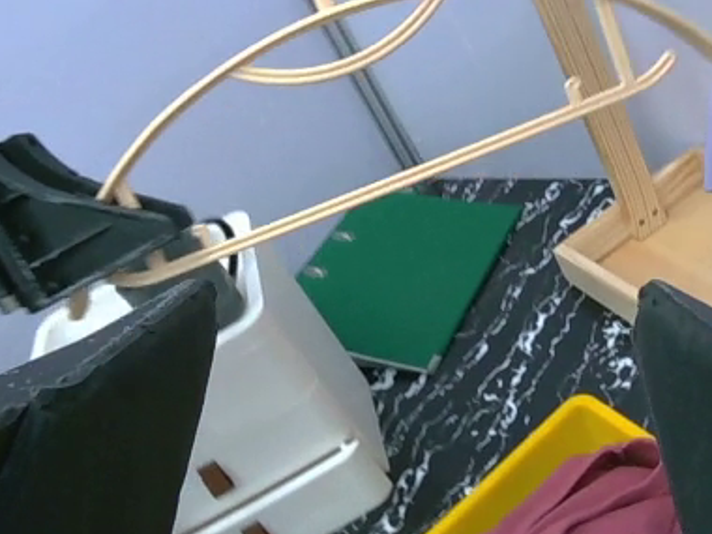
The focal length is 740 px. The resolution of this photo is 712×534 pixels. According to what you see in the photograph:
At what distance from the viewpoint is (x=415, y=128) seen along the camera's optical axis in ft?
4.021

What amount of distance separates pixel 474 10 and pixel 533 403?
1.718 ft

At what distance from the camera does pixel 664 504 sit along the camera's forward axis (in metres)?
0.490

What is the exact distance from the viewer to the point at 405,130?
1239 mm

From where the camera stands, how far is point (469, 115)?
3.659 ft

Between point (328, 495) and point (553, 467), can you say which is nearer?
point (553, 467)

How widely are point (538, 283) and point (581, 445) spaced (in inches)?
11.37

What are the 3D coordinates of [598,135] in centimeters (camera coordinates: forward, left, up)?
(79.9, -27.4, 14.8)

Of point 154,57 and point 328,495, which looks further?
point 154,57

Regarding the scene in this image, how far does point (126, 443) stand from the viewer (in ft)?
0.372

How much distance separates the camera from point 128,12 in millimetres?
961

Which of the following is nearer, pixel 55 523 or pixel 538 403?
pixel 55 523

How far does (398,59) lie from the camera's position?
112.4cm

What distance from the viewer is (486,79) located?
1036mm

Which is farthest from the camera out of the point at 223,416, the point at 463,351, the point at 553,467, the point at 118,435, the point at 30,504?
the point at 463,351

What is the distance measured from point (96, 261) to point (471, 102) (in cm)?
77.8

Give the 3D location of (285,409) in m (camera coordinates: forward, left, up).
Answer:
(0.729, 0.066, -0.135)

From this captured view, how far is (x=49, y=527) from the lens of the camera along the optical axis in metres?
0.093

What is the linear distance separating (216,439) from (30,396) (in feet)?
2.170

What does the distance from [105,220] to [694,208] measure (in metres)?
0.712

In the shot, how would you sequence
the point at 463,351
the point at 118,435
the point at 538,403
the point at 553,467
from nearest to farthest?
the point at 118,435 → the point at 553,467 → the point at 538,403 → the point at 463,351

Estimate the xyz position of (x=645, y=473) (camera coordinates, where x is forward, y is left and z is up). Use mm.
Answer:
(511, -204, -145)

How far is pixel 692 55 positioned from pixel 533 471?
0.502 metres
